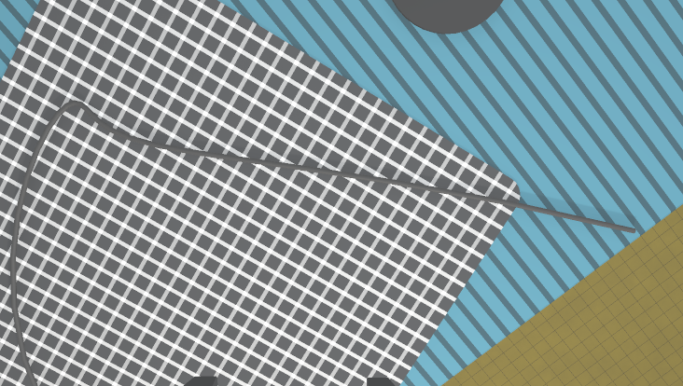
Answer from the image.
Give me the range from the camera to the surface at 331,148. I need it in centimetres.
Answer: about 37.4 centimetres
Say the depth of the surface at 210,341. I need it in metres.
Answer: about 0.395 metres
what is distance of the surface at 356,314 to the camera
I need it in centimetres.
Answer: about 39.0 centimetres
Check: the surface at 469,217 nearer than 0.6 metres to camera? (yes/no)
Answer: yes
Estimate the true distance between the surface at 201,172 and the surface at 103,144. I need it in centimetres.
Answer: about 7.1 centimetres
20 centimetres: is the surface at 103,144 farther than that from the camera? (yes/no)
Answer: yes
